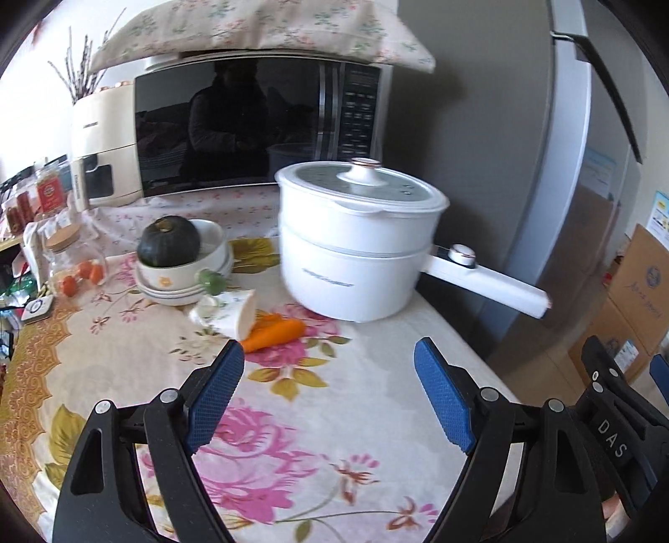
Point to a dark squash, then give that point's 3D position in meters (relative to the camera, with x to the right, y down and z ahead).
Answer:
[170,246], at (-0.225, -0.042, 0.314)

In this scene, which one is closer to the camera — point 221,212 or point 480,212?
point 480,212

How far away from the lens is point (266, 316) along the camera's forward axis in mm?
328

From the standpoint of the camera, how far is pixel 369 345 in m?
0.329

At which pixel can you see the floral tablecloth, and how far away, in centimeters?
(292,418), 23.6 centimeters

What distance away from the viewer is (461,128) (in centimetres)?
41.0

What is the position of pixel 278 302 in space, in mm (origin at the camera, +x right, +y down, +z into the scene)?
(-76, 39, 379)

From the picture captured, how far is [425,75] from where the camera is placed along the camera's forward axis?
1.517ft

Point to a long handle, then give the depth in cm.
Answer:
(489, 287), 30.6 cm

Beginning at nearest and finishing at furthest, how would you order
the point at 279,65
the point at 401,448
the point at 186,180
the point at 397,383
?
the point at 401,448
the point at 397,383
the point at 279,65
the point at 186,180

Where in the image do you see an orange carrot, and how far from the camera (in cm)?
(274, 333), 30.6 cm

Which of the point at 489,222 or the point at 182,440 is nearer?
the point at 182,440

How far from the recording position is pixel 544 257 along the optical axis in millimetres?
293

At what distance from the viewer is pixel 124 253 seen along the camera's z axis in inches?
17.33

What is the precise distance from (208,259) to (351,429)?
11.02 inches

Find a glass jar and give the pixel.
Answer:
(70, 260)

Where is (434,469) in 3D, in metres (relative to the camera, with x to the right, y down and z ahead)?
(0.105, 0.195, 0.189)

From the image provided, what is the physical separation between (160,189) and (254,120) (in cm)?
21.1

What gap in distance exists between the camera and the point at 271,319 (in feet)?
1.067

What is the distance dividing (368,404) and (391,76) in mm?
841

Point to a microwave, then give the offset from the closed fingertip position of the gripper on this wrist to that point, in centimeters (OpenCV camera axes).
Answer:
(251,125), offset (-13.5, -29.5, 24.4)

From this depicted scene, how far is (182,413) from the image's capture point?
0.212ft

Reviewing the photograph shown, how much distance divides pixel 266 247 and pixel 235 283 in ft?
0.387
